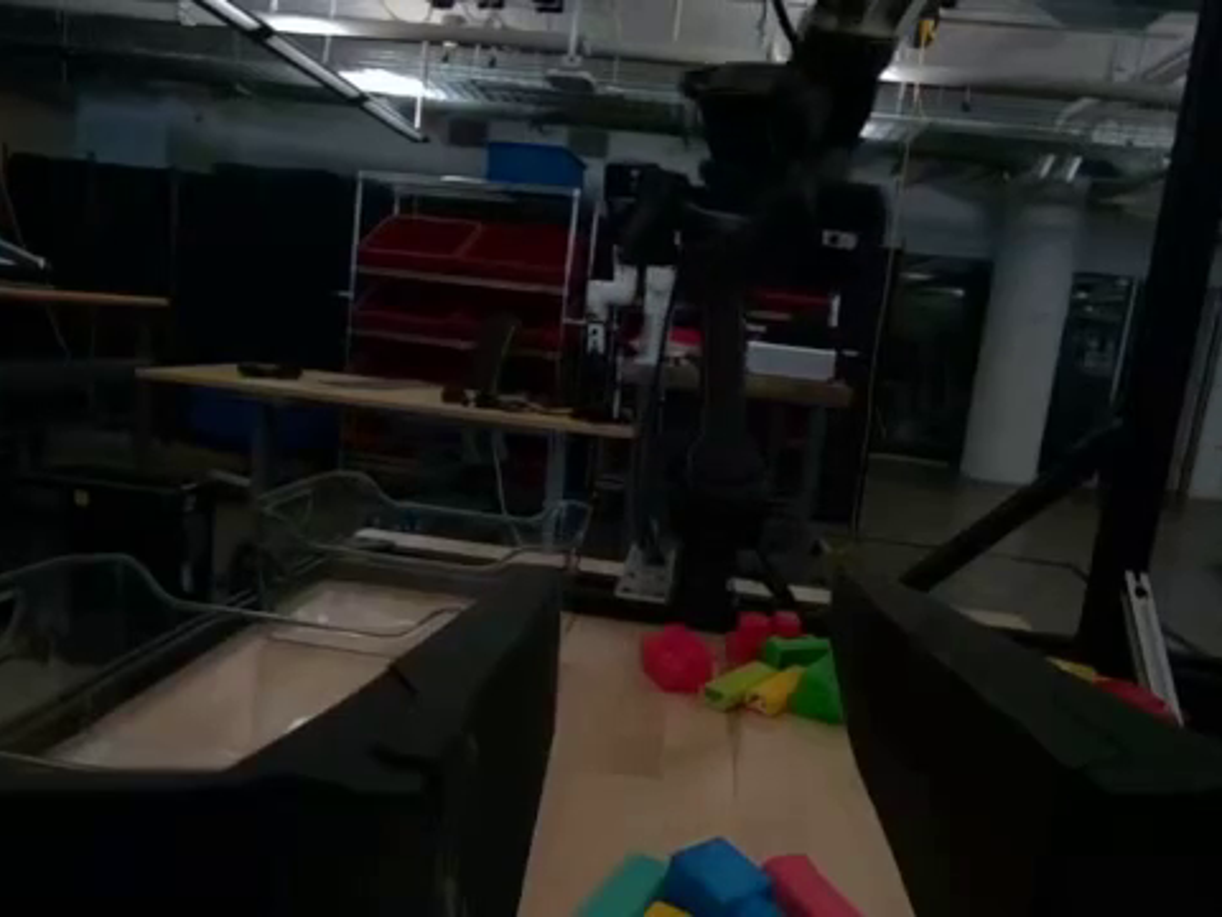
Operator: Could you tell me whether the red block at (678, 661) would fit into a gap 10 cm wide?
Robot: Yes.
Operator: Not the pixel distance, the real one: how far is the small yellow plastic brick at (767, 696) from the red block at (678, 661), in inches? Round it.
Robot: 3
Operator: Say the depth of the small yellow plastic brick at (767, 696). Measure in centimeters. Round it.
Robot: 62
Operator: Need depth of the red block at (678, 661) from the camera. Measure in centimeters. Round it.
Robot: 63
